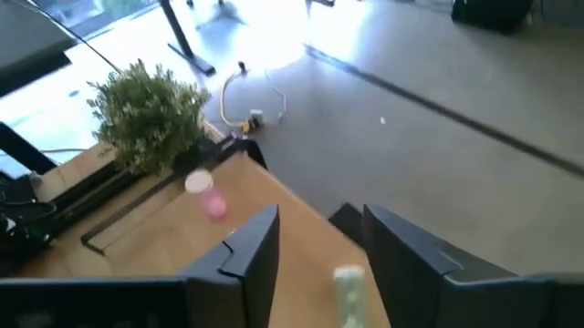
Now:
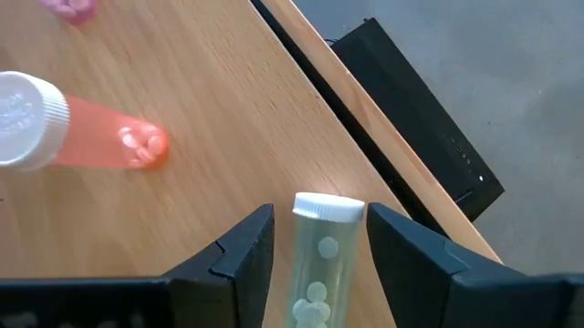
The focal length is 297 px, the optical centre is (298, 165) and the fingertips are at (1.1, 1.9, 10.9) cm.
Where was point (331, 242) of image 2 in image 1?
[351, 293]
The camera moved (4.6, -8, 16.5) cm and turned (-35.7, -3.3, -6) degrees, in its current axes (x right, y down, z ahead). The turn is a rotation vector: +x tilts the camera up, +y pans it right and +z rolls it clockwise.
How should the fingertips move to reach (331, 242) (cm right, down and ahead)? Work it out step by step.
Same point in image 1: (351, 293)
Lens distortion: small
With the camera's turn undone = (351, 293) rotated by (35.7, 3.3, 6) degrees = (362, 106)
Shift in y = 106 - 242 = -136 px
Pixels from centre = 106 - 165 = -59 px
Depth = (focal length × move down - pixels from centre × move ahead) / shift = (297 × (-8) - (-59) × 16.5) / (-136) = (-2376 - (-973.5)) / (-136) = -1402.5 / (-136) = 10.3 cm
Right of the camera = (x - centre x) × depth / focal length = (331 - 298) × 10.3 / 297 = 1.1 cm
Down from the camera = (y - centre y) × depth / focal length = (242 - 165) × 10.3 / 297 = 2.7 cm
From the fingertips = (right, down, depth) - fingertips = (1.1, 2.7, 10.3) - (1.1, 1.9, 10.9) = (0.0, 0.8, -0.6) cm
Between the fingers? yes
